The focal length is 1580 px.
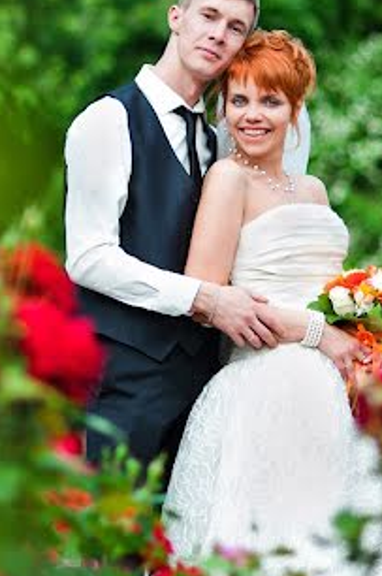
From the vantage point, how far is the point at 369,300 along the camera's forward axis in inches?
158

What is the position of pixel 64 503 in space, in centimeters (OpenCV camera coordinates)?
(-17, 30, 218)

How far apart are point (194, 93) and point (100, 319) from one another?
0.67 m

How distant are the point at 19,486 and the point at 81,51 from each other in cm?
1919

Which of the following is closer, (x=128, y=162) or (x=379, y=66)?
(x=128, y=162)

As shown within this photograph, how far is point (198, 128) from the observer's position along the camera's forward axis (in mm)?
4342

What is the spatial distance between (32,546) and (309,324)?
2177 mm

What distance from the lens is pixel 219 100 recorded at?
4.49 metres

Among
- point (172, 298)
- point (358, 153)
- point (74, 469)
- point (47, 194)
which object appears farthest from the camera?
point (358, 153)

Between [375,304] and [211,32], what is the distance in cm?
84

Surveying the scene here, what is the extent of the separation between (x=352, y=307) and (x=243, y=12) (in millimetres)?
839

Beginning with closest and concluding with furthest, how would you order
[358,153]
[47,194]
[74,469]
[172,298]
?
[47,194]
[74,469]
[172,298]
[358,153]

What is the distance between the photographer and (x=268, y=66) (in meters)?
4.14

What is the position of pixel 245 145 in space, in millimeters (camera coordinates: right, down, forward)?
(145, -377, 4211)

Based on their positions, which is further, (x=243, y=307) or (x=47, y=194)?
(x=243, y=307)

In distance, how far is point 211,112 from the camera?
457 centimetres

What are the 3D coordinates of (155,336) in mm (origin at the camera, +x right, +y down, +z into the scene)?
(-93, 124, 4087)

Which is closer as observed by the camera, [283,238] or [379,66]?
[283,238]

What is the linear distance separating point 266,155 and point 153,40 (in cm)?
1725

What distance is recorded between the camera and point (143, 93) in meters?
4.20

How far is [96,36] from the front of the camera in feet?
66.5

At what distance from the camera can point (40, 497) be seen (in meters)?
2.03

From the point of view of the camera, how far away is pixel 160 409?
13.5ft
